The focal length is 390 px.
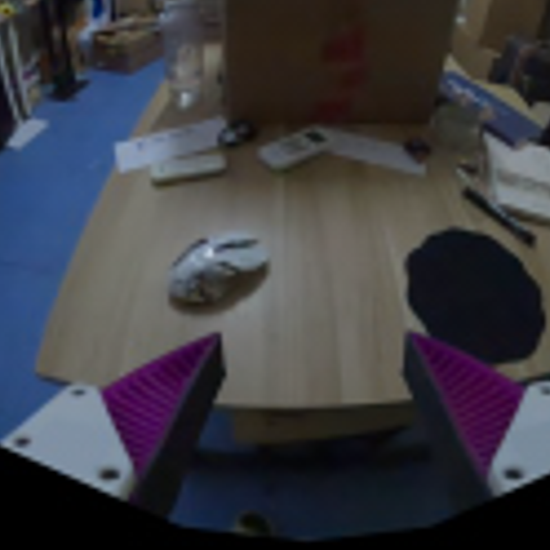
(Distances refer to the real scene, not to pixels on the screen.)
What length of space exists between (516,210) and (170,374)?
0.604 metres

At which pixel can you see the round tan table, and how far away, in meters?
(299, 250), 0.500 meters

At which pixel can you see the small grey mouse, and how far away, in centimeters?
(219, 268), 43.4 centimeters

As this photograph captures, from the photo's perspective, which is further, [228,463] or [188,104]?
[228,463]

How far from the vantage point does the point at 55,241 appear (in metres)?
1.451

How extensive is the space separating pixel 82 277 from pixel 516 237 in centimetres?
62.4

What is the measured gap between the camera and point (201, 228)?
52.0cm

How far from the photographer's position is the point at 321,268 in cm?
48.1

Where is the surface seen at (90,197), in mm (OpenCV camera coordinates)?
(-853, -316, 1621)

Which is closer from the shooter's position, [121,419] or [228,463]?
[121,419]

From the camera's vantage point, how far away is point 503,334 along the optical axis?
412 millimetres

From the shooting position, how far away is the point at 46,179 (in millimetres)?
1681

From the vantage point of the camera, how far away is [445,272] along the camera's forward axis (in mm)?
473

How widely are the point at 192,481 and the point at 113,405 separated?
1.000 metres

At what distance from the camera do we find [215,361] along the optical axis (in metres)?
0.149

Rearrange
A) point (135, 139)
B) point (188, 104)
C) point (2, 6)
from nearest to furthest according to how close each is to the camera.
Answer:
point (135, 139), point (188, 104), point (2, 6)

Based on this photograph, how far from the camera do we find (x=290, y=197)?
0.560 meters

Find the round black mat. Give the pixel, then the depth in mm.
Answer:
(476, 290), 455 mm

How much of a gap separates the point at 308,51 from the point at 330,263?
36.0cm

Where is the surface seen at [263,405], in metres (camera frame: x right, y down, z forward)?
(-0.013, 0.133, 0.375)

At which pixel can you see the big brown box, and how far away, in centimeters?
[334, 33], 53.6 centimeters
